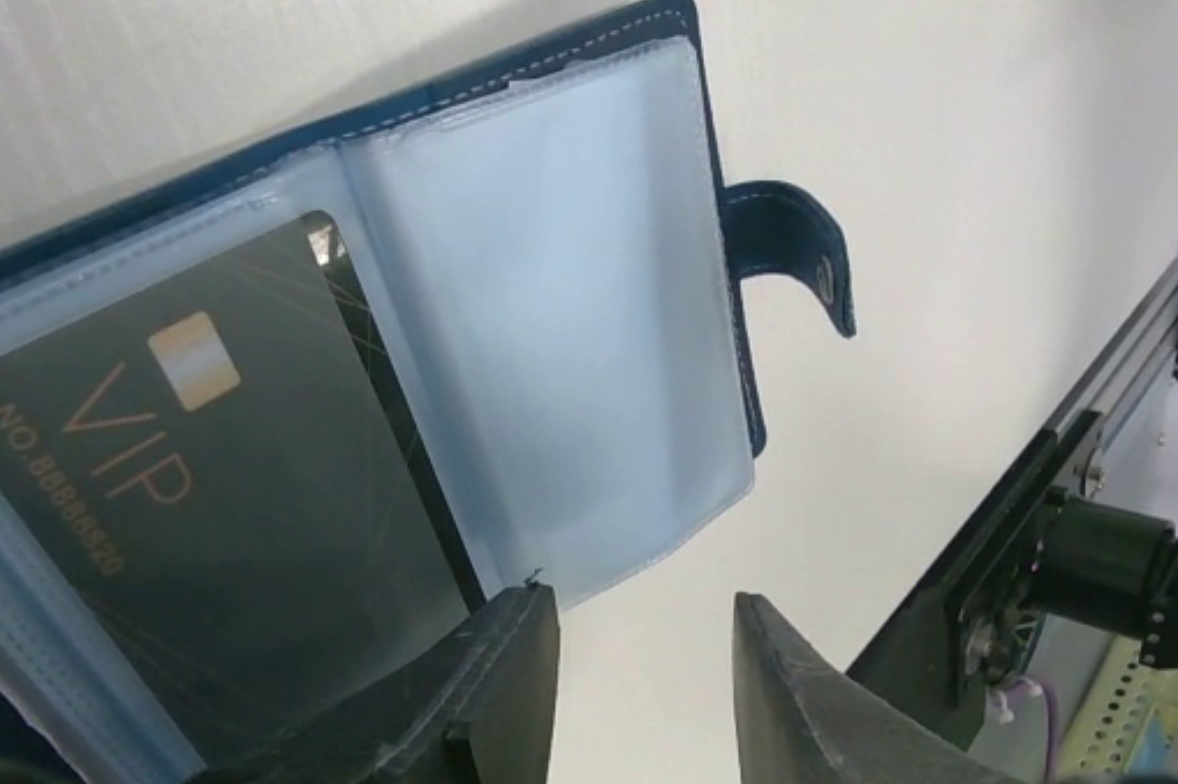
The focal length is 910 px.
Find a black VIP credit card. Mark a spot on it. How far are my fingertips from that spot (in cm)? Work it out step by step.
Where the fingertips would meet: at (639, 602), depth ~ 15.0 cm
Black VIP credit card: at (207, 449), depth ~ 12.2 cm
Forward = object depth - fingertip depth = 12.2 - 15.0 = -2.8 cm
Right of the fingertips ~ -5.8 cm
Down from the fingertips ~ -2.3 cm
Total distance = sqrt(forward**2 + right**2 + down**2) = sqrt((-2.8)**2 + (-5.8)**2 + (-2.3)**2) = 6.8 cm
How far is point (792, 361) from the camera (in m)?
0.25
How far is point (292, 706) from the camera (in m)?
0.14
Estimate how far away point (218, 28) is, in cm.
11.8
